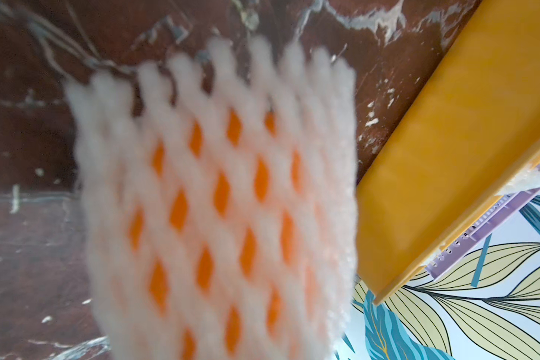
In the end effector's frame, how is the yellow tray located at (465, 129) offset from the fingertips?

Right by 4.7 inches; up by 2.3 inches; forward by 2.8 inches

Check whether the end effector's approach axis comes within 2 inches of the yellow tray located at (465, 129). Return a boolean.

False

